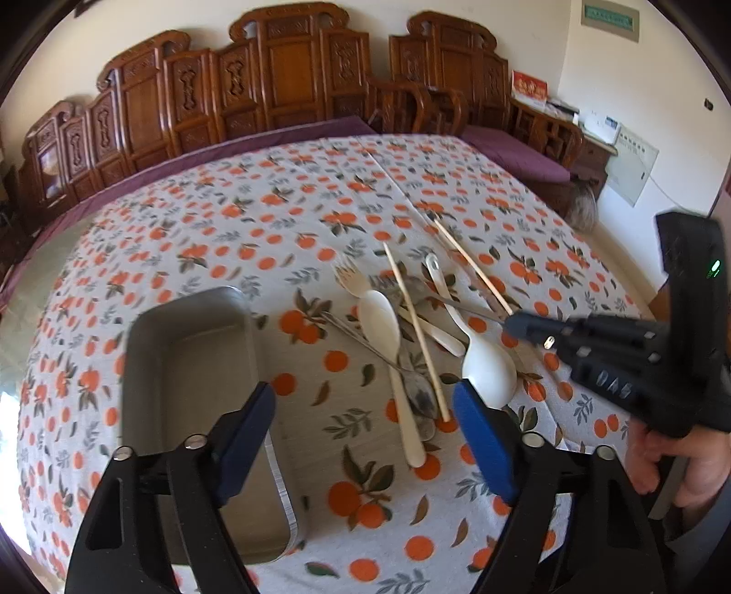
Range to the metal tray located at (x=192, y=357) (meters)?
Close to 0.230m.
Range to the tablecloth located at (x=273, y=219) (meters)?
Close to 0.367m.
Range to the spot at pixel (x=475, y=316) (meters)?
Close to 0.273m.
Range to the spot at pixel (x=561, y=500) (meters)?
Close to 0.156m.
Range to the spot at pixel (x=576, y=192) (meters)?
Close to 1.204m.
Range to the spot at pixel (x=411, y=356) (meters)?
Close to 0.245m.
